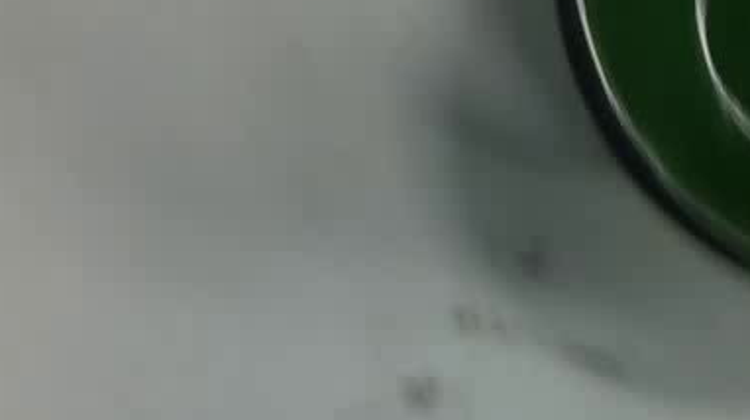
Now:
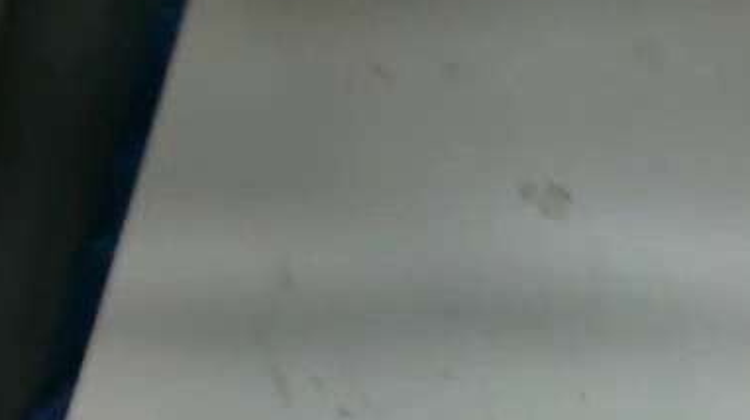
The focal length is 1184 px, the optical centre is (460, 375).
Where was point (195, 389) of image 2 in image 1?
out of view
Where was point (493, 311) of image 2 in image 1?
out of view
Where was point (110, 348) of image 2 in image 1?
out of view
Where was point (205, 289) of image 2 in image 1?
out of view
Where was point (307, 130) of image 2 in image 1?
out of view
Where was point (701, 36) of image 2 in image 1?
out of view
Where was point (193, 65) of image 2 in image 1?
out of view
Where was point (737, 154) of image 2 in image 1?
out of view
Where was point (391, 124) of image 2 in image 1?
out of view
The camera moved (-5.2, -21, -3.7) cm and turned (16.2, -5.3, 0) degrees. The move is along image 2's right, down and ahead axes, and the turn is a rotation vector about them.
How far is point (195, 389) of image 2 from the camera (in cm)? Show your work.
Same point in image 1: out of view, so can't triangulate
Depth by eye ≈ 41.2 cm
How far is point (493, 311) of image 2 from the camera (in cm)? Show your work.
Same point in image 1: out of view, so can't triangulate
Depth by eye ≈ 40.7 cm
